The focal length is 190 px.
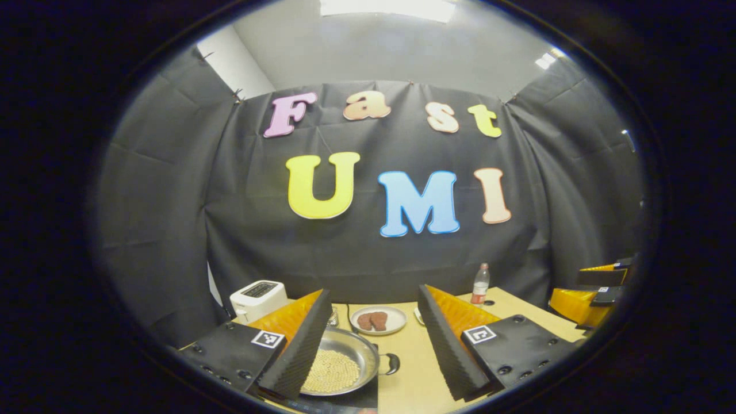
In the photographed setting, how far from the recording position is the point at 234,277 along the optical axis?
0.72 m

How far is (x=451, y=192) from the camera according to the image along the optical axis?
798mm

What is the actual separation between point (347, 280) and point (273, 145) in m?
0.84

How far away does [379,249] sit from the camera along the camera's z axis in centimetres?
77.3

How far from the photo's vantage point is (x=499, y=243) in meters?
0.74

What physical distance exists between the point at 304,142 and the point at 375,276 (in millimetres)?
804

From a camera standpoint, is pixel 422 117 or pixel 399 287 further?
pixel 422 117

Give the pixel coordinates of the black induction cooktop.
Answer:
(356, 398)

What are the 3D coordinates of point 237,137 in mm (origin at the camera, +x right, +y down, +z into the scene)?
(-790, -487, 821)

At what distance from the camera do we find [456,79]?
1.51m

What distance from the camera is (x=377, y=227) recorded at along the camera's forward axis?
0.79m

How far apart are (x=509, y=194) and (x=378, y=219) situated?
729 mm

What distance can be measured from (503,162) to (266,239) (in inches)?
52.37

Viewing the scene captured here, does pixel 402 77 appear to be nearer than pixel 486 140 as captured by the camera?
No

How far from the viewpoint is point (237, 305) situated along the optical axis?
38.0 centimetres

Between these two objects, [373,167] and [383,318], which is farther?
[373,167]

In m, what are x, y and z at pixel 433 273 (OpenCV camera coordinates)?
(0.294, 0.334, 0.748)

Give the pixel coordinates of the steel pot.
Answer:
(357, 349)

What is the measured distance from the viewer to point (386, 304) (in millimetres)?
735
